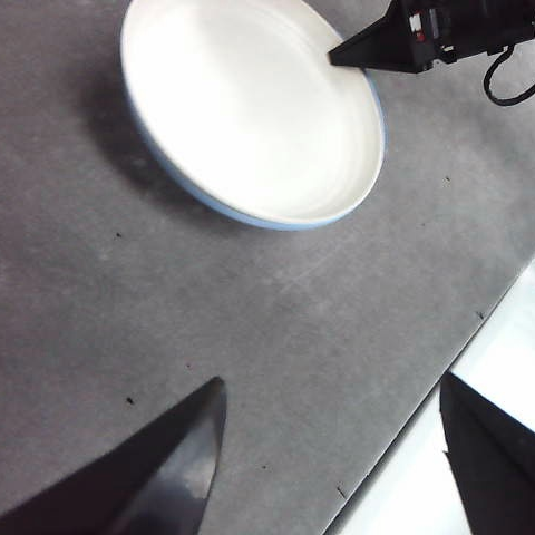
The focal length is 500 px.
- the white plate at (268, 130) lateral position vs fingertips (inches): 2.2 to the left
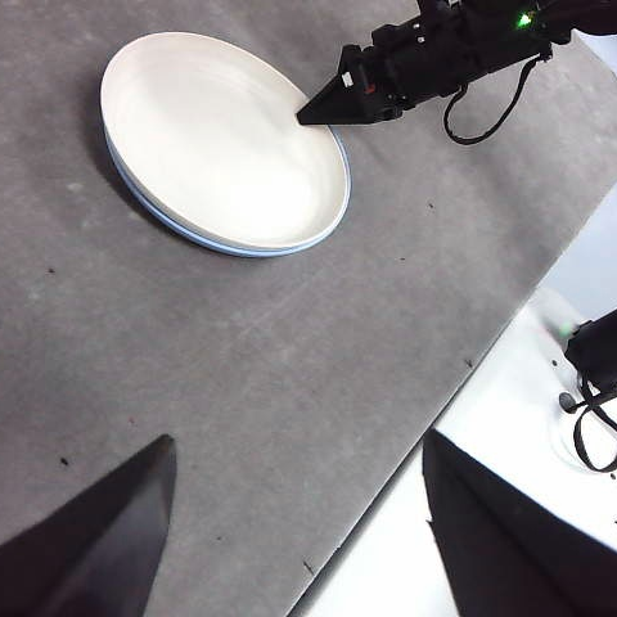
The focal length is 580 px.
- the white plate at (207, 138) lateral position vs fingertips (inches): 3.1 to the left
